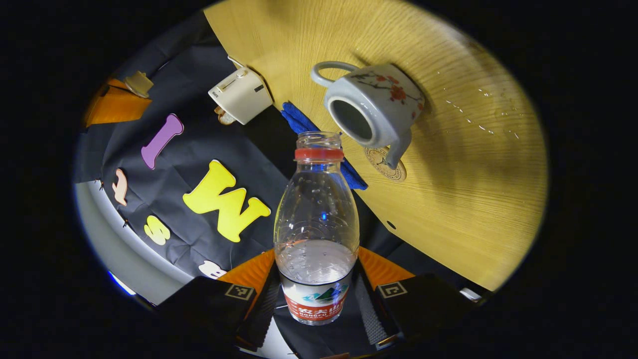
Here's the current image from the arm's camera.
<question>Locate the open grey-blue ceramic teapot with one point.</question>
<answer>(371, 107)</answer>
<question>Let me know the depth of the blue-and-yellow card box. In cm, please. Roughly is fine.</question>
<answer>I can't spot any blue-and-yellow card box.</answer>
